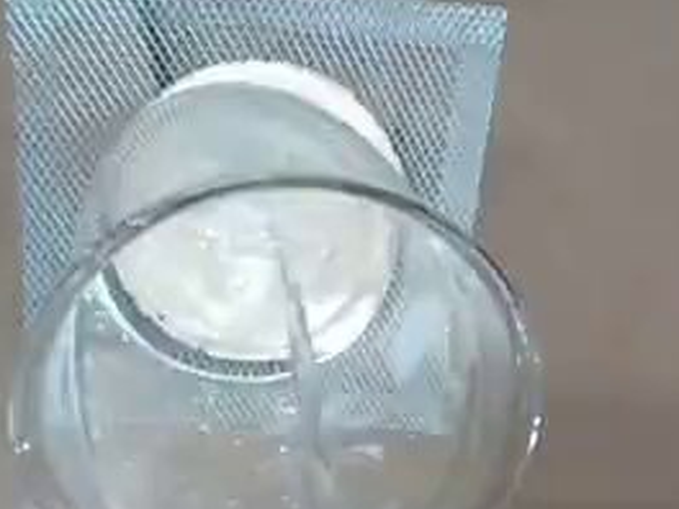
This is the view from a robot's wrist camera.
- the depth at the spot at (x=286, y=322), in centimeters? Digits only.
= 28.8
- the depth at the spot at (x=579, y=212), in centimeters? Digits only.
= 44.0
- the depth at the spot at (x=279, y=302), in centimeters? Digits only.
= 28.6
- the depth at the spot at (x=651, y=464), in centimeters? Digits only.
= 48.9
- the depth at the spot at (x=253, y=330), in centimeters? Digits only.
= 28.8
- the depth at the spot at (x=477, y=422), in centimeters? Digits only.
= 19.7
